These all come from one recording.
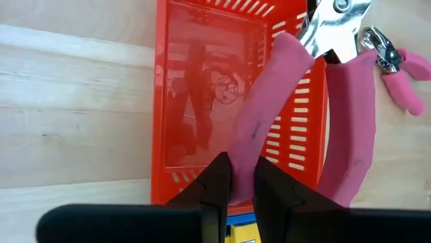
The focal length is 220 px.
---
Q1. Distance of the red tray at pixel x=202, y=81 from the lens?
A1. Around 6.8 in.

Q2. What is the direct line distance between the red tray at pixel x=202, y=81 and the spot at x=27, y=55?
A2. Around 4.4 in.

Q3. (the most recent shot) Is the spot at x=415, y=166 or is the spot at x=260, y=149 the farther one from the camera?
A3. The spot at x=415, y=166.

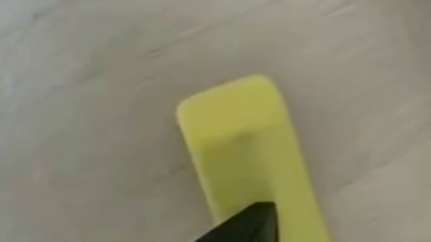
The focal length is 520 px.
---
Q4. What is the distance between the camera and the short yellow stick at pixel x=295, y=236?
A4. Around 4.3 in.

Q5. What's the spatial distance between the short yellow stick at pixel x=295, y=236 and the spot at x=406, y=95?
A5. Around 1.6 in.

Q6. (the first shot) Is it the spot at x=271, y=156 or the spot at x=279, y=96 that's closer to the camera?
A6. The spot at x=279, y=96.

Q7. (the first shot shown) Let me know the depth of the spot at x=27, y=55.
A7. Around 5.1 in.

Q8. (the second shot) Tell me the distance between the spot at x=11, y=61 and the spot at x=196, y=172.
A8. Around 1.6 in.

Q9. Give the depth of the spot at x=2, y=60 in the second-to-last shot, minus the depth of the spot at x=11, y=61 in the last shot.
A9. 0.8 in.

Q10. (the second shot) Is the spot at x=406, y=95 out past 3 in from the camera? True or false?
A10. True.

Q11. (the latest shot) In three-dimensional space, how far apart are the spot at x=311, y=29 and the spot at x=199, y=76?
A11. Around 1.0 in.

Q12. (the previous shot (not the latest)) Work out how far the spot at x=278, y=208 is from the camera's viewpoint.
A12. Around 2.5 in.

